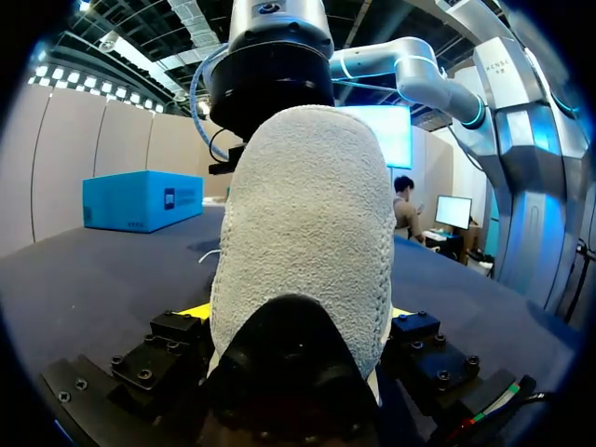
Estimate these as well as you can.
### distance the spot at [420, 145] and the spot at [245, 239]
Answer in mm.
2699 millimetres

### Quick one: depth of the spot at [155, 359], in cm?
4.1 centimetres

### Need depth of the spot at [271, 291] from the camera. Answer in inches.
2.2 inches

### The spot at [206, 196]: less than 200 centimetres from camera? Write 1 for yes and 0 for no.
0

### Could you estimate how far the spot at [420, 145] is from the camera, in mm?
1976 millimetres

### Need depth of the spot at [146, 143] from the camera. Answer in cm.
175.2 centimetres

